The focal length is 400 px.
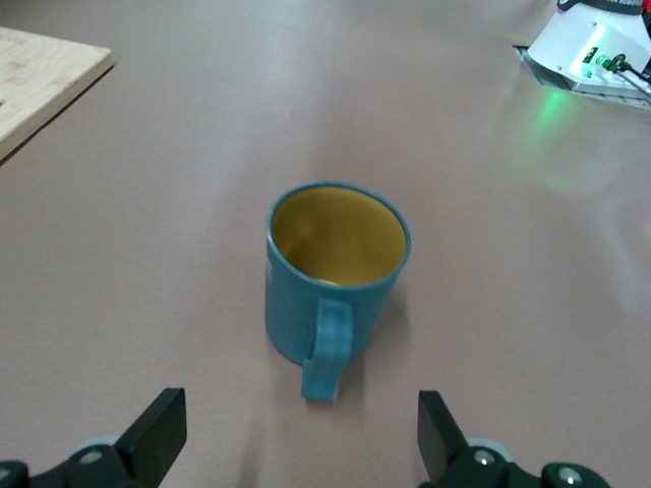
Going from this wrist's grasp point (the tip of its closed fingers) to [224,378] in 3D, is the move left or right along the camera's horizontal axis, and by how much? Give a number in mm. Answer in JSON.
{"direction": "left", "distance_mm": 56}

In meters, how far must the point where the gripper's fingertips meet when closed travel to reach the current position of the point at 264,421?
0.087

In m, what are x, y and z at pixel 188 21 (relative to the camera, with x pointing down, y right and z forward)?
(-0.363, -0.224, 0.625)

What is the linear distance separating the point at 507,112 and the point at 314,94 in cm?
29.2

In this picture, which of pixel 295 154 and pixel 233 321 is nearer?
pixel 233 321

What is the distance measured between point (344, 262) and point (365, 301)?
0.069 m

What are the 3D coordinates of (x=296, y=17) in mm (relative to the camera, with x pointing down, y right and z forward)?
(-424, -59, 720)

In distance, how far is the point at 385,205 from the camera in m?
0.239

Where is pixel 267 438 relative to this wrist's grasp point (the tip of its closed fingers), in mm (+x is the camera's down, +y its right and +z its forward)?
(49, -26, 65)

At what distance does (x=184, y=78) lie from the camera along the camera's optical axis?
49.9 cm

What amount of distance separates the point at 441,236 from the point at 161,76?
39.7 centimetres

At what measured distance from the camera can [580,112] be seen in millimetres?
636

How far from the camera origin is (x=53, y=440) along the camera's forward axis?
8.29 inches

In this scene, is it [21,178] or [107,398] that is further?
[21,178]

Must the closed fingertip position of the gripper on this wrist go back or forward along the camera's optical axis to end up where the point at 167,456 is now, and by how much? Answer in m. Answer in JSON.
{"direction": "back", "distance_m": 0.031}

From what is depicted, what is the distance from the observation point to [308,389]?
22.6cm

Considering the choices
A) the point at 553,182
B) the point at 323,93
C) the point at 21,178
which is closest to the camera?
the point at 21,178

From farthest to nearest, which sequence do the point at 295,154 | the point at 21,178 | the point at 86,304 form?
the point at 295,154
the point at 21,178
the point at 86,304

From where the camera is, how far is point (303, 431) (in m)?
0.235

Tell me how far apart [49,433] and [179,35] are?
568 mm

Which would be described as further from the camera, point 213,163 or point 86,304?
point 213,163

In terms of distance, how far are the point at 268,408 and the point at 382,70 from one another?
551 millimetres

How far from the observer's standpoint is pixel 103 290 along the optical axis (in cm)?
27.7

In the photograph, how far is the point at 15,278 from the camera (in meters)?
0.272

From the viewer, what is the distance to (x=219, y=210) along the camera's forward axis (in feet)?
1.145

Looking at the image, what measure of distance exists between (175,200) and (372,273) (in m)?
0.198

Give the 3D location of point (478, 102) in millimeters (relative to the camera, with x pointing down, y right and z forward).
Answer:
(-223, 228, 597)
